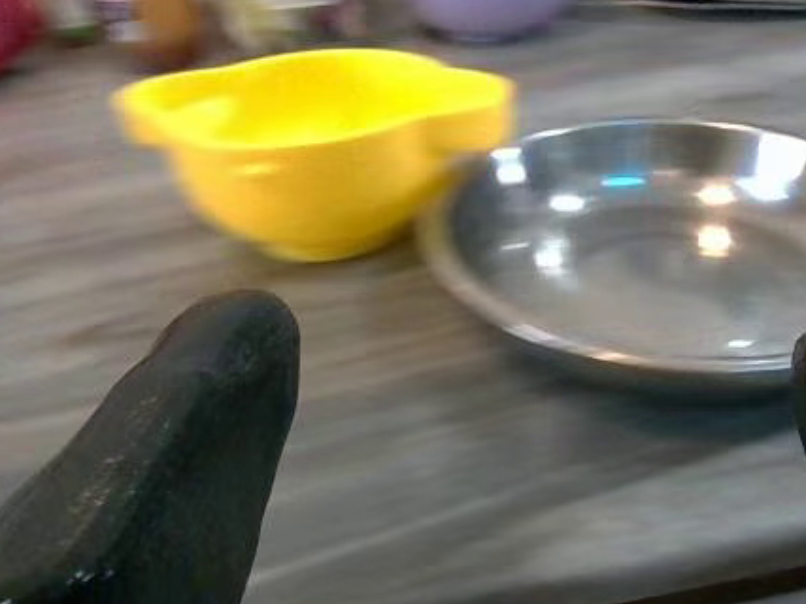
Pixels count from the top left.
Does the yellow bowl @ 308,153 span more than 0.21m in width?
Answer: No.
the spot where the yellow bowl @ 308,153 is: what camera-relative move (left/right, up/down, forward/back) gets the steel bowl @ 657,255 there?
Answer: 0.12m left / 0.03m up / 0.04m back.
